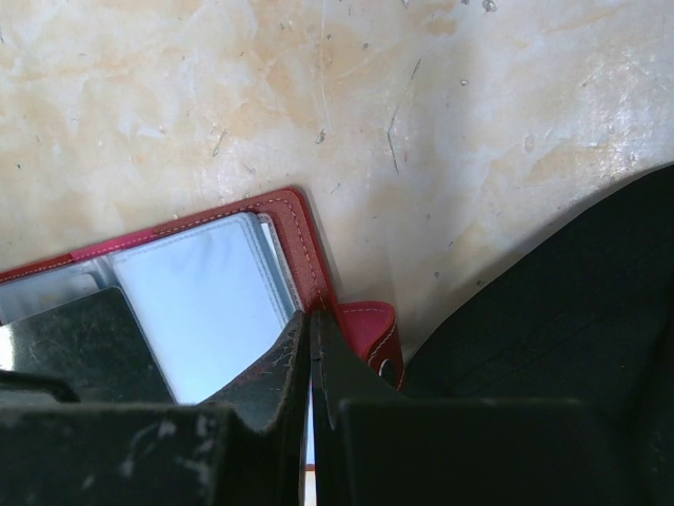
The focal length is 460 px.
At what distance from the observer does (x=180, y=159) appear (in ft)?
0.495

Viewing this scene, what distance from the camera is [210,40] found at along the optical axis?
135mm

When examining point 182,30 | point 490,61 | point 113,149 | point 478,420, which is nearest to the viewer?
point 478,420

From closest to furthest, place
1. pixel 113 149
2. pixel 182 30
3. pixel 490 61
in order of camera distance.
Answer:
pixel 490 61
pixel 182 30
pixel 113 149

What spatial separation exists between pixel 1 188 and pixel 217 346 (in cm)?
11.2

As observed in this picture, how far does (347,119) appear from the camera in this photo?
0.429 ft

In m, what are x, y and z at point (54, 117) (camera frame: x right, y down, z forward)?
(-0.102, -0.049, 0.161)

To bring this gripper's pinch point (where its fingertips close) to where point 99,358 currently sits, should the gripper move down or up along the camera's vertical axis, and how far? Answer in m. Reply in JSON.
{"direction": "down", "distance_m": 0.020}

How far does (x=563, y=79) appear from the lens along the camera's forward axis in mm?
112

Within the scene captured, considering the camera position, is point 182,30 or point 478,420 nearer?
point 478,420

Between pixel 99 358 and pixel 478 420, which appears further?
pixel 99 358

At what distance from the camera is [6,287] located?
0.595 ft

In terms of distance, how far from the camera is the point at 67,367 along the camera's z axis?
17.8 cm

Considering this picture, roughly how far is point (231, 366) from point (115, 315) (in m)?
0.050

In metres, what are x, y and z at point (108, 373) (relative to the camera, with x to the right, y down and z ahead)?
(-0.089, 0.047, 0.174)

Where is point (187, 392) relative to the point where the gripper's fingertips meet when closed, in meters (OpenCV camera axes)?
(-0.048, 0.031, 0.021)

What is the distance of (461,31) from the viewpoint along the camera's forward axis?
0.116 meters

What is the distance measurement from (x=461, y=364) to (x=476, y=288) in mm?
23

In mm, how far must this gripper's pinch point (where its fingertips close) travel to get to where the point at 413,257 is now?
38

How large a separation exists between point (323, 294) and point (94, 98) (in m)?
0.103

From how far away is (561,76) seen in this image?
11.2 centimetres

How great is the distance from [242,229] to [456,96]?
0.074 m

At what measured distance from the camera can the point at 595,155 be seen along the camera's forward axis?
115 millimetres

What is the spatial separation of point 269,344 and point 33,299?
0.104 metres

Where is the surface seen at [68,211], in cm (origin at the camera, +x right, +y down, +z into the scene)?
(-10.4, -1.6, 17.3)

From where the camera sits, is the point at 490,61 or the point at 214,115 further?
the point at 214,115

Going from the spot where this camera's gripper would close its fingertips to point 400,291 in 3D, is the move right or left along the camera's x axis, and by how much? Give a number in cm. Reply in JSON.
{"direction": "right", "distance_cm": 2.7}
